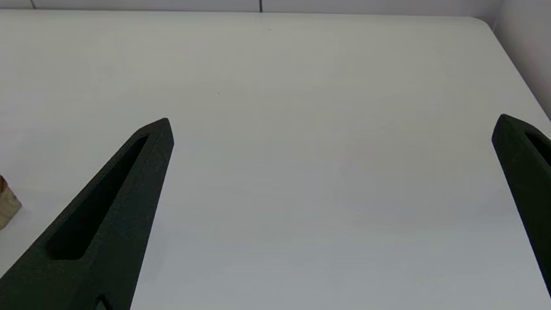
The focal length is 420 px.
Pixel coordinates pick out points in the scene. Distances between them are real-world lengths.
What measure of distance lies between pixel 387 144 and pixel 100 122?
333 millimetres

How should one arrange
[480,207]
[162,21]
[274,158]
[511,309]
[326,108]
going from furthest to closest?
[162,21]
[326,108]
[274,158]
[480,207]
[511,309]

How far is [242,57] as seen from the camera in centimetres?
60.1

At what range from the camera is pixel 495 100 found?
50.5cm

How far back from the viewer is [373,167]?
0.42 m

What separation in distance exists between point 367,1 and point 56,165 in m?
0.50

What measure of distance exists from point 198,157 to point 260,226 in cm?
11.6

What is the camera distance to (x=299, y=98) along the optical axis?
52.0 cm

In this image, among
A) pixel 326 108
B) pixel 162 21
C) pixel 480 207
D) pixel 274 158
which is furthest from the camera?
pixel 162 21

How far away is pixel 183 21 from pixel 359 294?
0.54 m

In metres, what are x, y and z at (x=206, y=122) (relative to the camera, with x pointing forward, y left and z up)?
(0.488, 0.080, 0.038)

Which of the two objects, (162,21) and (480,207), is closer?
(480,207)

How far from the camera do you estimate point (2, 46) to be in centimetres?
64.2

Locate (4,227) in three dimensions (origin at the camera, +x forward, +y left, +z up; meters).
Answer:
(0.384, 0.243, -0.065)

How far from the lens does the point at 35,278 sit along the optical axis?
0.07 metres

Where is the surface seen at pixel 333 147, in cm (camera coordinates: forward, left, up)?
(44.8, -6.3, 0.8)

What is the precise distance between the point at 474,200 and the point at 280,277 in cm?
20.0

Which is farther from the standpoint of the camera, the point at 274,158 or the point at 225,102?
the point at 225,102

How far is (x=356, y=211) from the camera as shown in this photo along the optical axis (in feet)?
1.26

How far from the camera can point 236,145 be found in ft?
1.50

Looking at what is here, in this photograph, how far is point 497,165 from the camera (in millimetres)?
419

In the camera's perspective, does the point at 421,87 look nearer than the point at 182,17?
Yes

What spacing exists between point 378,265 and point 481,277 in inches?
3.23
